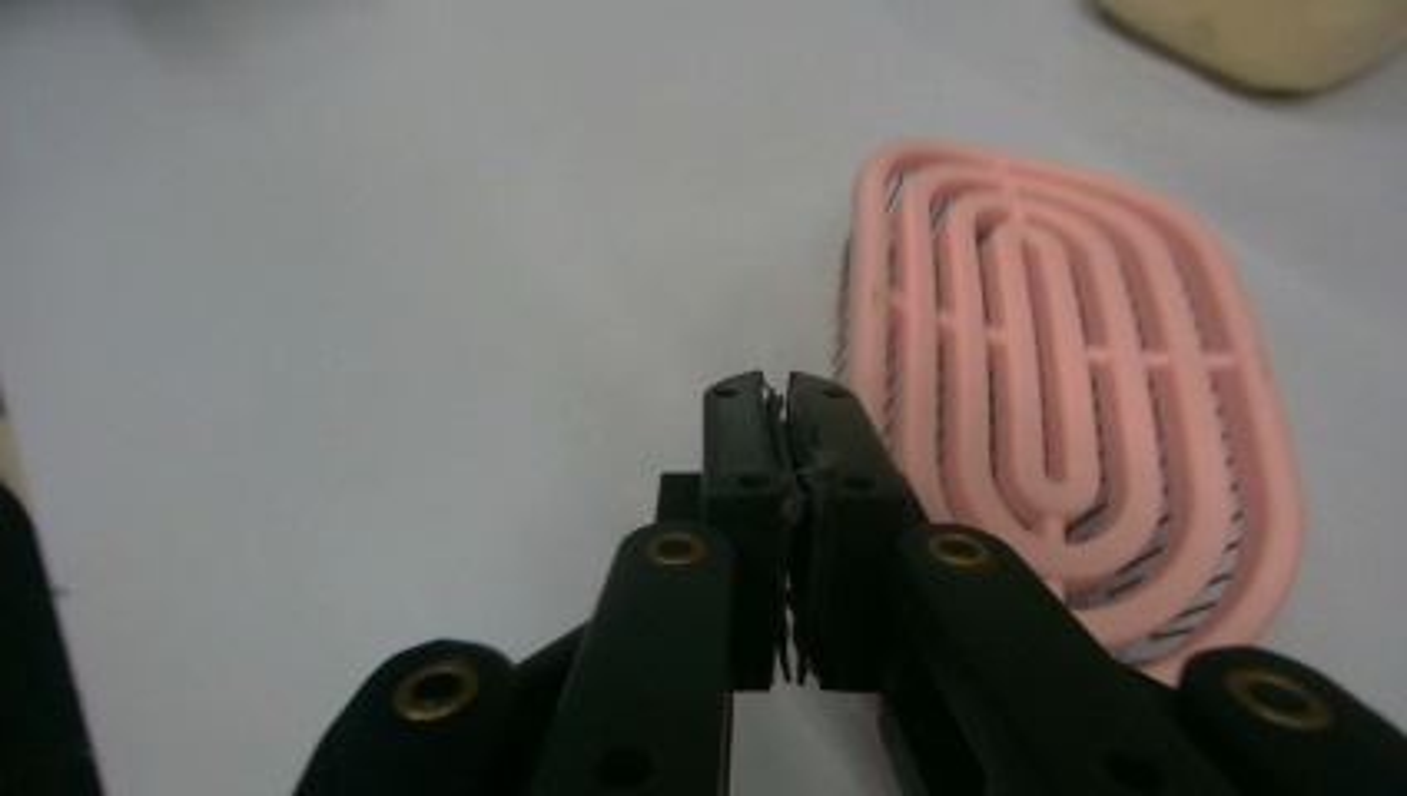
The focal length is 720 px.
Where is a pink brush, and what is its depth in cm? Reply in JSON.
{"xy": [1053, 366], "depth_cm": 12.6}
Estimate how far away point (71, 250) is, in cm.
18.9
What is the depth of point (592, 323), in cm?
17.1
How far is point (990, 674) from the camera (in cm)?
5.4
